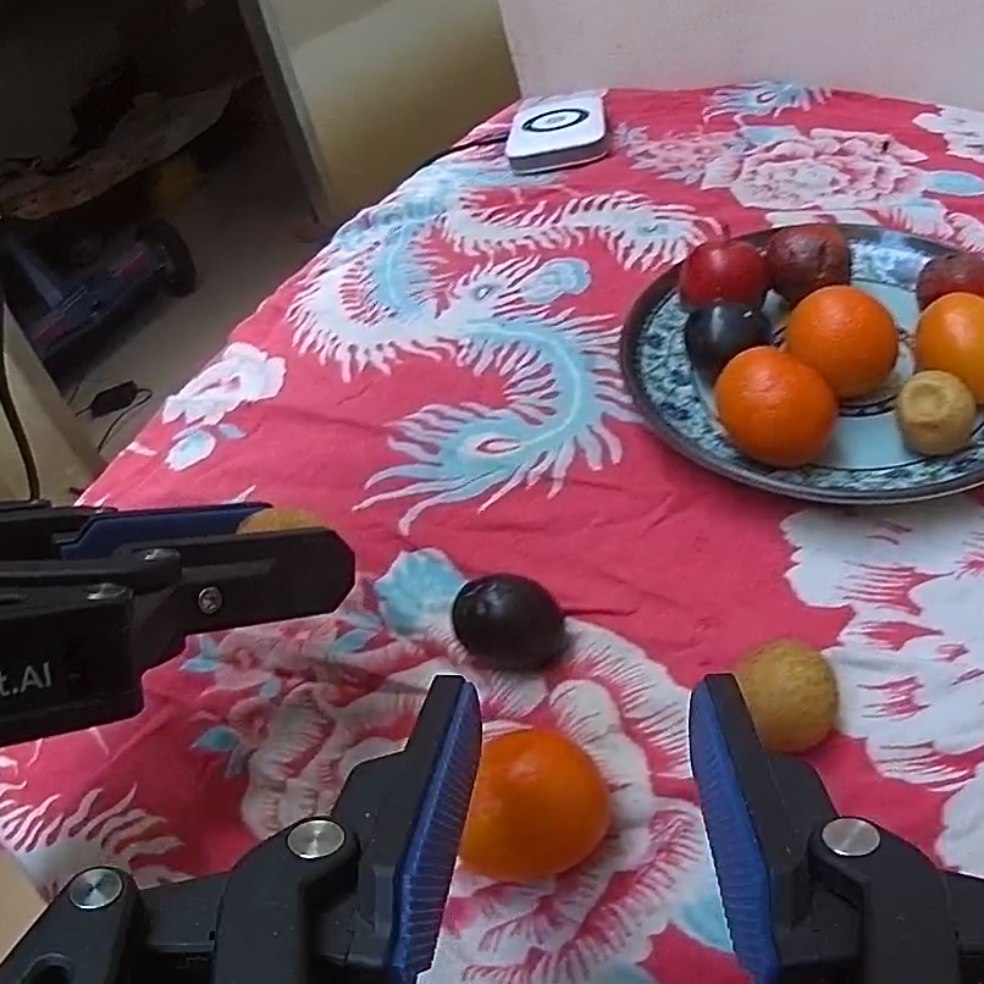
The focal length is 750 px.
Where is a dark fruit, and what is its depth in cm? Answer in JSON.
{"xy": [509, 622], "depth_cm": 17.2}
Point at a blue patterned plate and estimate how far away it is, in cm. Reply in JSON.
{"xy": [868, 468], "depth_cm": 20.1}
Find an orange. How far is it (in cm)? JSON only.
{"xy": [536, 821], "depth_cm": 13.2}
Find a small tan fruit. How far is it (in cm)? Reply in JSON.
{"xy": [786, 683], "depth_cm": 14.6}
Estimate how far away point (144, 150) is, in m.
2.237
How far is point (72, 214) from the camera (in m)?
2.105
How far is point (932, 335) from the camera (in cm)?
20.1
